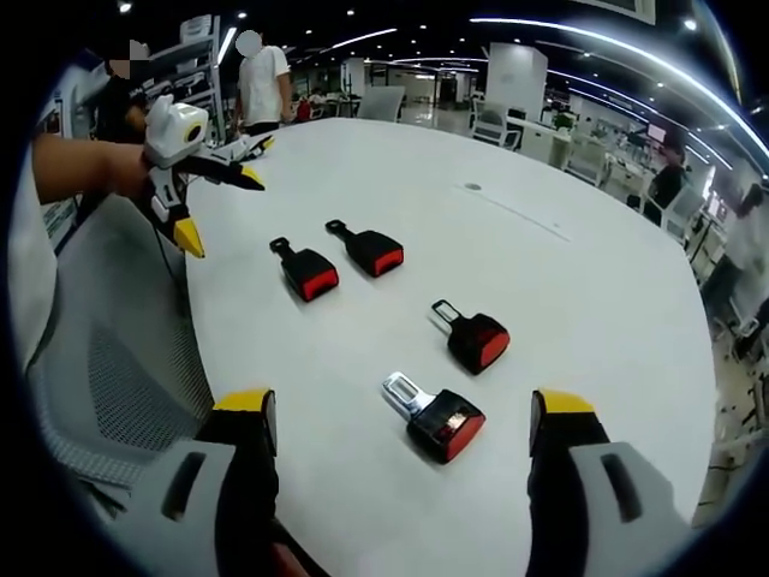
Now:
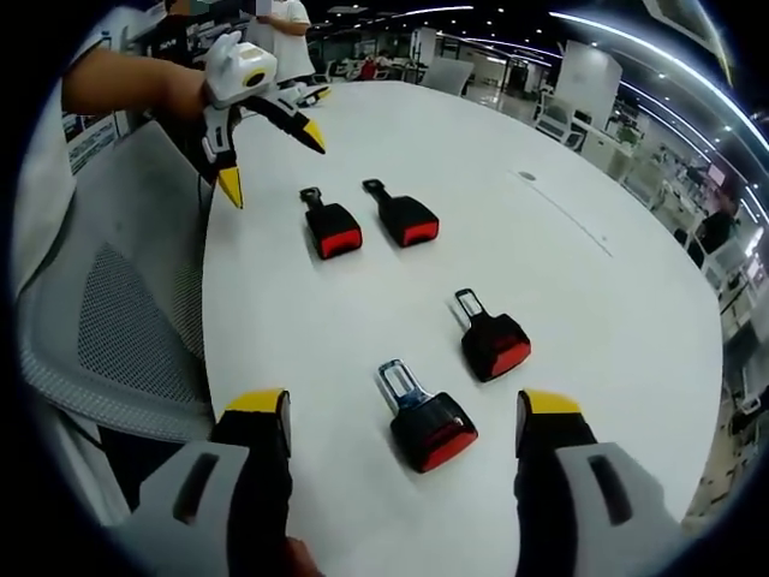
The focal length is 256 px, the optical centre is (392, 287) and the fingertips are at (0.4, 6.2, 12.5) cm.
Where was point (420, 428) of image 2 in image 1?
[433, 425]
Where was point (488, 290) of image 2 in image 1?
[460, 297]
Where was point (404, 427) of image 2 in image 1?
[418, 428]
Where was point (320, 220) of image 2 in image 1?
[296, 267]
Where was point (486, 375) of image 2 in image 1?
[476, 368]
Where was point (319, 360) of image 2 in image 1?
[325, 388]
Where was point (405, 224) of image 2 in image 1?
[373, 256]
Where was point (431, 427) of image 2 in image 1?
[443, 421]
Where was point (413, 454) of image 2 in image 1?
[434, 449]
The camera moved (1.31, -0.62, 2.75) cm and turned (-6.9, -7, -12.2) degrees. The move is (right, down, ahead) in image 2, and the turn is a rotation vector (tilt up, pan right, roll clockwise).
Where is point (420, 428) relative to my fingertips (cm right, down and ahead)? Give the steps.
In image 1: (433, 425)
Lens distortion: large, but it mostly cancels out here
Corrected for the turn = (433, 425) rotated by (6.9, 7, 12.2) degrees = (436, 398)
Parallax in y = 398 - 428 = -30 px
Pixels from centre = 398 - 287 = 111 px
Depth = (focal length × move down - pixels from centre × move ahead) / parallax = (256 × (-0.62) - 111 × 2.75) / (-30) = (-158.72 - 305.25) / (-30) = -463.97 / (-30) = 15.5 cm
Right of the camera ≈ 1.9 cm
Down from the camera ≈ 9.6 cm
Offset = (right, down, depth) - fingertips = (1.9, 9.6, 15.5) - (0.4, 6.2, 12.5) = (1.5, 3.4, 3.0) cm
Between the fingers? no
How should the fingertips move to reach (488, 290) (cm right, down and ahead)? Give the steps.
In image 1: (460, 297)
Lens distortion: small
Corrected for the turn = (460, 297) rotated by (6.9, 7, 12.2) degrees = (494, 284)
Parallax in x = 494 - 488 = 6 px, too small to triangulate
Estimated depth ≈ 26.1 cm
Right of the camera ≈ 10.2 cm
Down from the camera ≈ 0.3 cm
Offset = (right, down, depth) - fingertips = (10.2, 0.3, 26.1) - (0.4, 6.2, 12.5) = (9.8, -5.9, 13.6) cm
Between the fingers? no
